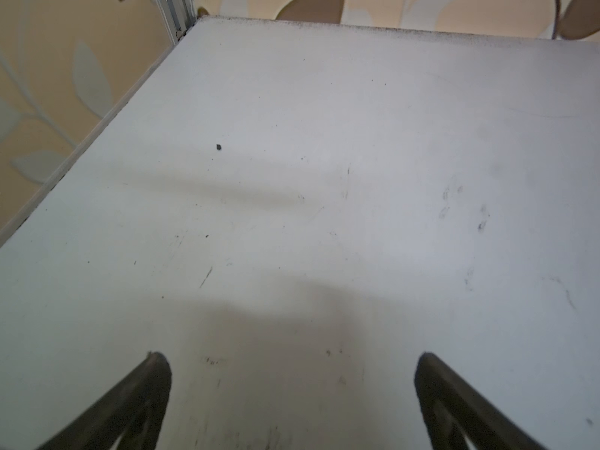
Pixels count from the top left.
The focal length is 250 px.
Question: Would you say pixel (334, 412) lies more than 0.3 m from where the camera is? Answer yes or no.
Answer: No.

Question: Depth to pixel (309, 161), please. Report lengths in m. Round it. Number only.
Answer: 0.21

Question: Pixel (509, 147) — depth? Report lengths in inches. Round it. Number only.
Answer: 8

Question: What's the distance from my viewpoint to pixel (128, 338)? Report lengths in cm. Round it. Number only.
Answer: 14

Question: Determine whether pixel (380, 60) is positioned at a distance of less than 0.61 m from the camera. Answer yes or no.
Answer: Yes.

